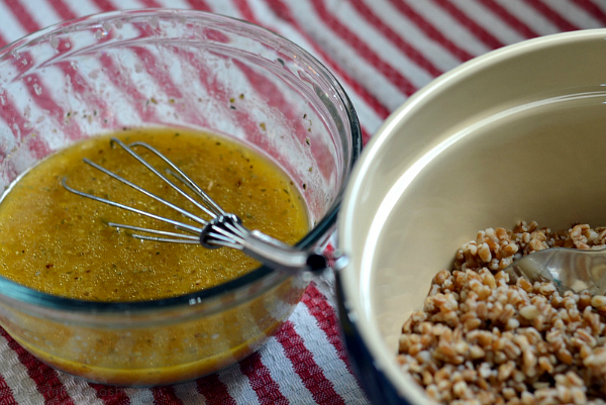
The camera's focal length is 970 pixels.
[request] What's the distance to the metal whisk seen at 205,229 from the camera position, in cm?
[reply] 46.4 cm
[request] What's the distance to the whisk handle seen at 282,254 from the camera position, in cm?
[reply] 40.8 cm
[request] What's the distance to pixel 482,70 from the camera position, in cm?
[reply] 45.7 cm
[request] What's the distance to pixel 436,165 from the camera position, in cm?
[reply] 46.2 cm
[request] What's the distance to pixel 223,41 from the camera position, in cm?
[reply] 59.4 cm
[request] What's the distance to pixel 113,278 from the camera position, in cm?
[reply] 51.3 cm
